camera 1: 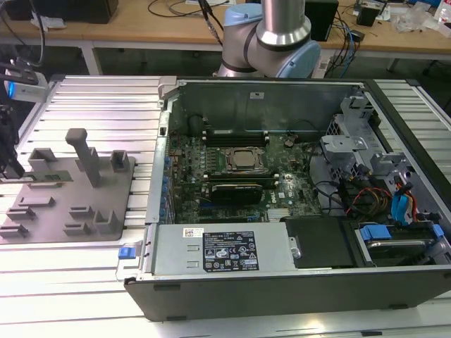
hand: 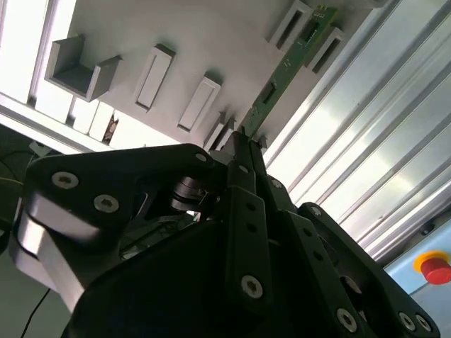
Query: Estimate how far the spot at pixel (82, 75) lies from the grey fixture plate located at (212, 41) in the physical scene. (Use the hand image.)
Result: 11.6 cm
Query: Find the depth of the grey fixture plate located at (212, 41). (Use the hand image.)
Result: 23.5 cm
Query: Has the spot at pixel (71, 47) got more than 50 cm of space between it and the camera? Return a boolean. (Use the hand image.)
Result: false
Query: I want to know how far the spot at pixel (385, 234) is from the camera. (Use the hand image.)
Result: 34.5 cm
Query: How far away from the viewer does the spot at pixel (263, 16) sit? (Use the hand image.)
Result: 22.4 cm
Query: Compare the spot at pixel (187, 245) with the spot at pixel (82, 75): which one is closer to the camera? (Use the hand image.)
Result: the spot at pixel (187, 245)
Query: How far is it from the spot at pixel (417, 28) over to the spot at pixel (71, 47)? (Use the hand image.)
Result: 28.4 cm
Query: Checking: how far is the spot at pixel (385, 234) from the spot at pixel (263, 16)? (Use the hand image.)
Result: 29.1 cm
